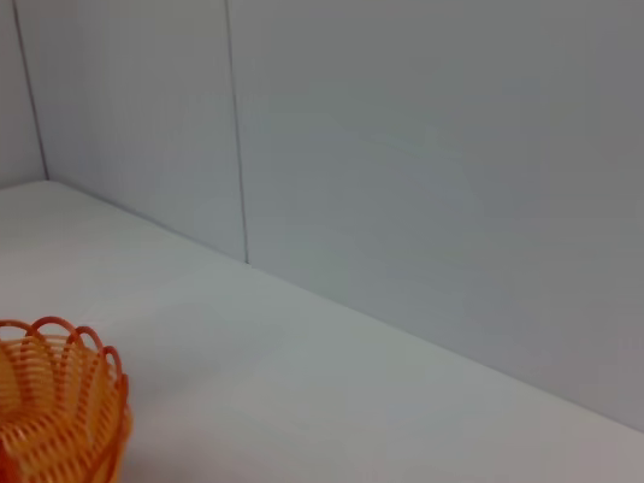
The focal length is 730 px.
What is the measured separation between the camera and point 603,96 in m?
0.383

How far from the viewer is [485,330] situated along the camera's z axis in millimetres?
490

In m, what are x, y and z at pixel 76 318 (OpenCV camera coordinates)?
(-0.193, 0.061, 0.577)

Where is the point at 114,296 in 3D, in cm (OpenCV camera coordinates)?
(-17.3, 4.6, 61.0)

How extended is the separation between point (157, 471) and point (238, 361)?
0.375ft

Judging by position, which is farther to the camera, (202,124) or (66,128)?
(66,128)

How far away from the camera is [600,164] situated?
1.300 feet

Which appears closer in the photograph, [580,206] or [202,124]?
[580,206]

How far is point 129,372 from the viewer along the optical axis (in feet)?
1.650

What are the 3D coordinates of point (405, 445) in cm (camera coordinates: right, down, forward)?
(4.8, 11.7, 42.4)

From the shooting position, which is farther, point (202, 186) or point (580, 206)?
point (202, 186)

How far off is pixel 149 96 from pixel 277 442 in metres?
0.386

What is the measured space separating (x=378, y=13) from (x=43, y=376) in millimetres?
295

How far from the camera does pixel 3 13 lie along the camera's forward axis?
0.823 metres

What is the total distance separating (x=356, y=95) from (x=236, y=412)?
226 millimetres

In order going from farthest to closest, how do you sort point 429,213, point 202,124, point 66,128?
point 66,128
point 202,124
point 429,213

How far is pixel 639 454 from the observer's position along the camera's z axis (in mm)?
414

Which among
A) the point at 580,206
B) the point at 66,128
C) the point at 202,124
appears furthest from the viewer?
the point at 66,128

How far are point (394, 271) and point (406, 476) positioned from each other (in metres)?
0.168

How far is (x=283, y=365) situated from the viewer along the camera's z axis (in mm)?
504

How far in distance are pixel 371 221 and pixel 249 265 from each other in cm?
16.4

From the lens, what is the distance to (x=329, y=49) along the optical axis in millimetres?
506

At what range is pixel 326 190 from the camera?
1.813 ft
